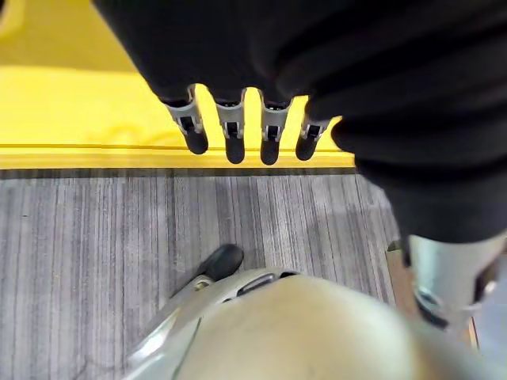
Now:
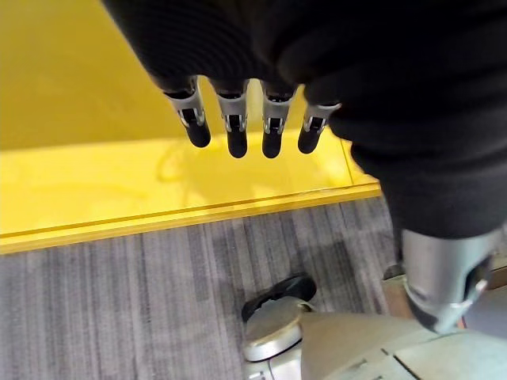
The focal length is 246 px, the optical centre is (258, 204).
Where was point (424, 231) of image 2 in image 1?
on the gripper
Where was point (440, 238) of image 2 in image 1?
on the gripper
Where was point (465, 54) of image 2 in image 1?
on the gripper
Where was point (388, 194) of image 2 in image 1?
on the gripper
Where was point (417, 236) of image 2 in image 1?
on the gripper
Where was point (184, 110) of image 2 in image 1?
on the gripper
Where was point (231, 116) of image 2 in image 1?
on the gripper
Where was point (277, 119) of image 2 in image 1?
on the gripper
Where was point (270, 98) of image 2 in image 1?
on the gripper
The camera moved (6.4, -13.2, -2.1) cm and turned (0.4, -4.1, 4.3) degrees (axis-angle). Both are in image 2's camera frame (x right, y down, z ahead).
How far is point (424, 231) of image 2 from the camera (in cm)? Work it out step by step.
In image 1: it moves with the camera, so can't triangulate
Depth: about 7.8 cm
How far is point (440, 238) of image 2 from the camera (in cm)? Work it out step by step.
In image 1: it moves with the camera, so can't triangulate
Depth: about 7.6 cm
